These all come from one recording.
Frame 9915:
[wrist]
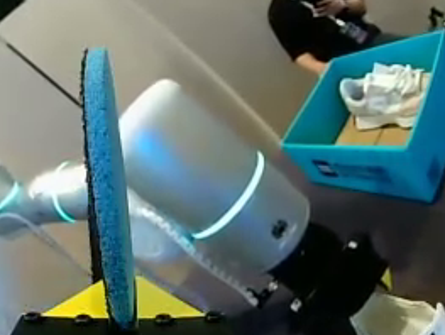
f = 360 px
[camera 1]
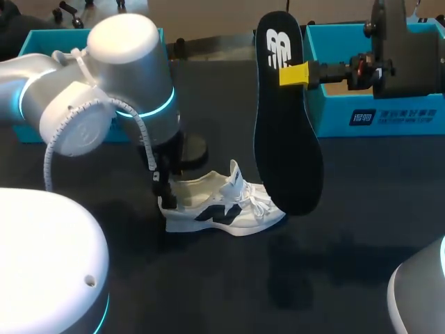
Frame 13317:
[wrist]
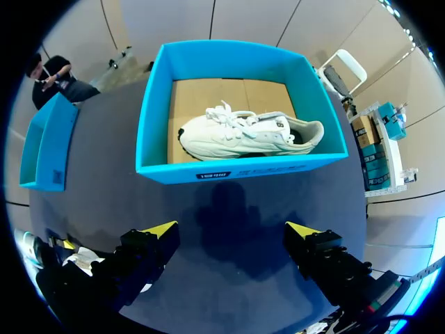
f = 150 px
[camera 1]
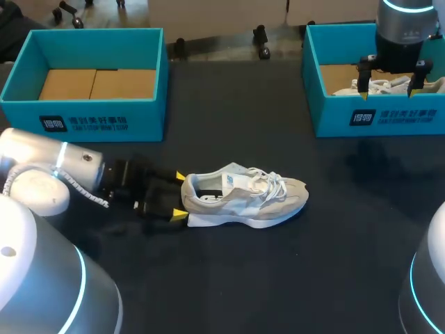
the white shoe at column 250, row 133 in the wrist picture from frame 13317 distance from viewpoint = 0.23 m.
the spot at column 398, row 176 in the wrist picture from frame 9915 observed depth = 0.59 m.
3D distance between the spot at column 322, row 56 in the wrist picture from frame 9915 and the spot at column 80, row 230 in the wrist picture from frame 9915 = 1.59 m.
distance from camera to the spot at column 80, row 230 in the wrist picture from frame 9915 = 1.83 m.
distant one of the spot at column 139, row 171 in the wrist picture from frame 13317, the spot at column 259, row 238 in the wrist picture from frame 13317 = The spot at column 259, row 238 in the wrist picture from frame 13317.
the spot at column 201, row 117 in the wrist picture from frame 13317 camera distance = 0.27 m.
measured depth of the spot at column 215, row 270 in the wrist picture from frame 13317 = 0.28 m.
